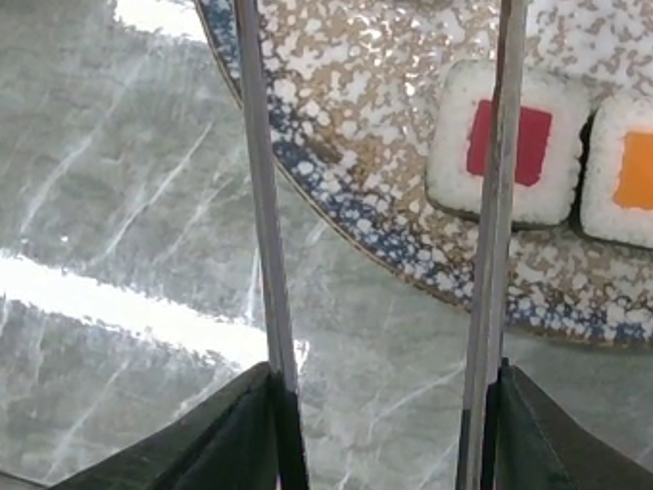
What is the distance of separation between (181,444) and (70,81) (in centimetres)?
18.8

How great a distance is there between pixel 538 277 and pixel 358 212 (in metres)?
0.058

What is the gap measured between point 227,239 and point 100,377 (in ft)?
0.211

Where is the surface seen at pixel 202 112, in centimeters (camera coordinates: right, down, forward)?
(-3.9, -4.3, 25.3)

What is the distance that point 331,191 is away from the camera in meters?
0.227

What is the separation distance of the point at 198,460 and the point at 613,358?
0.175m

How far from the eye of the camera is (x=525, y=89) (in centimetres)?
20.4

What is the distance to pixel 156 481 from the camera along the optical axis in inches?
3.52

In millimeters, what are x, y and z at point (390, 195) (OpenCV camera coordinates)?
(20, -15, 230)

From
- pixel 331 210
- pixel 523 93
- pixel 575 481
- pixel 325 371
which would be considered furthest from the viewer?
pixel 325 371

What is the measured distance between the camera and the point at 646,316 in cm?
21.3

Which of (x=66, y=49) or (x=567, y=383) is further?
(x=66, y=49)

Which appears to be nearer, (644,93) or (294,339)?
(644,93)

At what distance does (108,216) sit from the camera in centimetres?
26.0

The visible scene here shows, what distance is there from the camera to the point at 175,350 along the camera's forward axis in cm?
25.7

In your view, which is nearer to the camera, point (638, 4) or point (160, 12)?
point (638, 4)

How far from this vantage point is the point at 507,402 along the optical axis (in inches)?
4.85

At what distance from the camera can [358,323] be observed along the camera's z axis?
0.247 m

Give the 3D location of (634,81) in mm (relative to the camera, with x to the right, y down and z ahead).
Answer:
(93, -50, 222)

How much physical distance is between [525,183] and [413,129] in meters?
0.044

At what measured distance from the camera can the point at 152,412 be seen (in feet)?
0.851

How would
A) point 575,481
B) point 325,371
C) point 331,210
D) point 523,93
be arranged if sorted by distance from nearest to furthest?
point 575,481 → point 523,93 → point 331,210 → point 325,371

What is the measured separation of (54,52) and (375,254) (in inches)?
5.03
